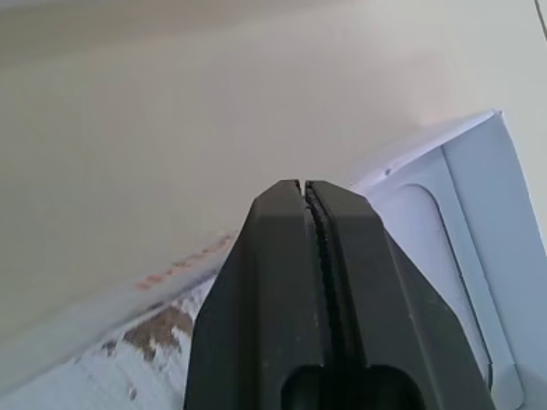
Checking: how far is the spot at (544, 400) from my camera right now?
(1) 188 mm
(2) 343 mm
(3) 627 mm
=> 1
what depth is the spot at (371, 219) at
(1) 422 mm
(2) 242 mm
(3) 79 mm
(4) 138 mm
=> 3
From the camera's point of view, is the spot at (352, 287) more than 100 mm away?
(1) Yes
(2) No
=> 2
So is the spot at (532, 41) further from the camera than 400 mm, would you say?
(1) No
(2) Yes
=> 1
